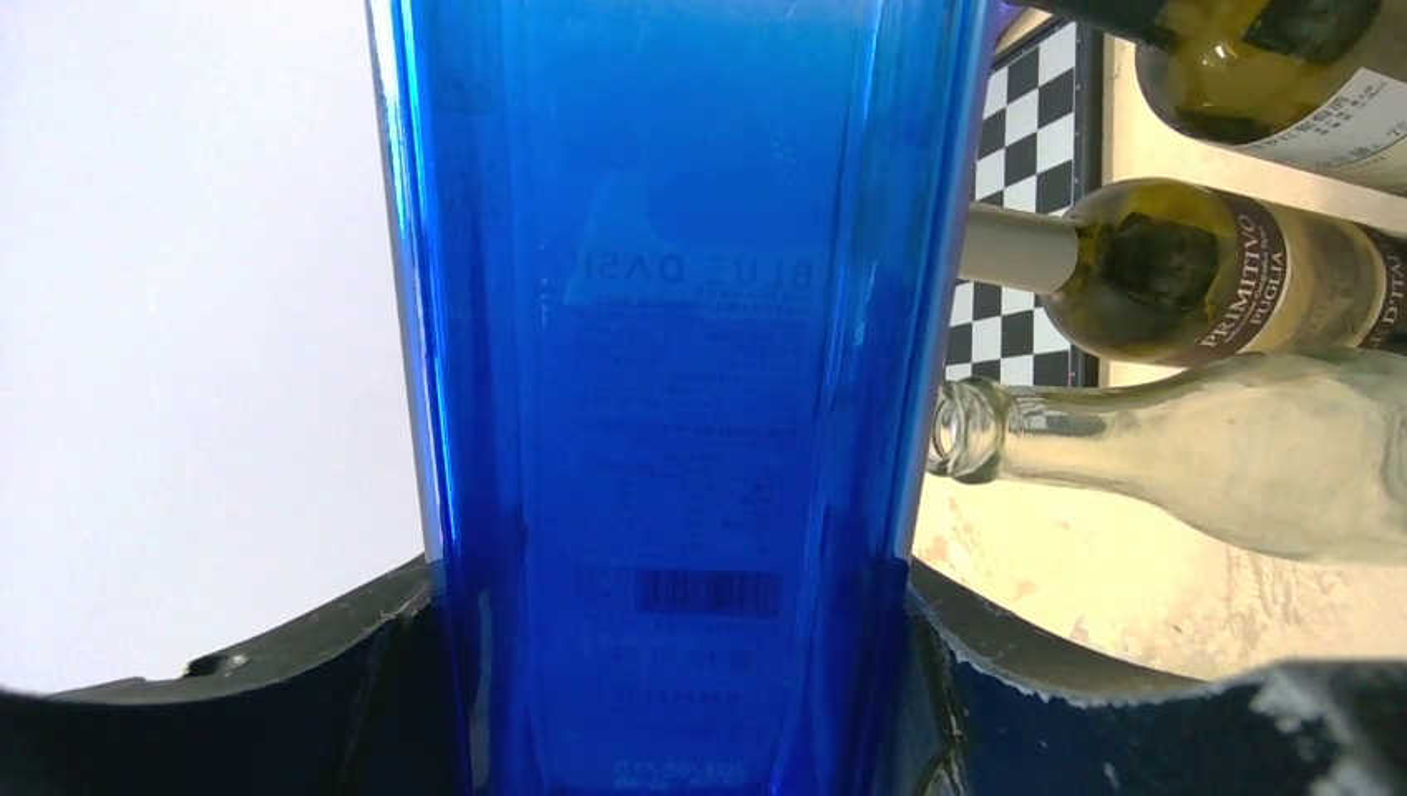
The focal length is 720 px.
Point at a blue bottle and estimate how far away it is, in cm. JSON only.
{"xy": [676, 165], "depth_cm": 7.0}
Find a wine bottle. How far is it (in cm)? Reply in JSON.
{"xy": [1273, 75], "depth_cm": 22.8}
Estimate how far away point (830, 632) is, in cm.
9.0
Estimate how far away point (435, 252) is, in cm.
7.1
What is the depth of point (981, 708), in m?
0.067
